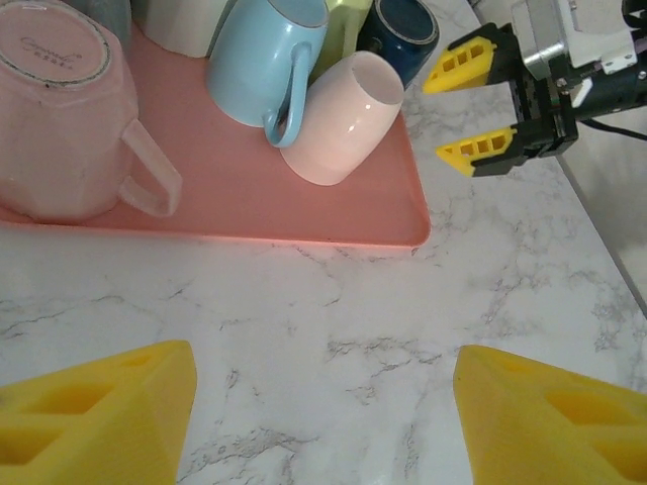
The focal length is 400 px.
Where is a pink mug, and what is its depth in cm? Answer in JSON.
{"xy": [354, 103], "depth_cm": 29.0}
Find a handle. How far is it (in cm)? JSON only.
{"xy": [135, 136], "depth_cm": 21.4}
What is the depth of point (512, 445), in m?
0.07
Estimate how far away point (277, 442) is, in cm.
27.4
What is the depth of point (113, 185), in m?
0.24
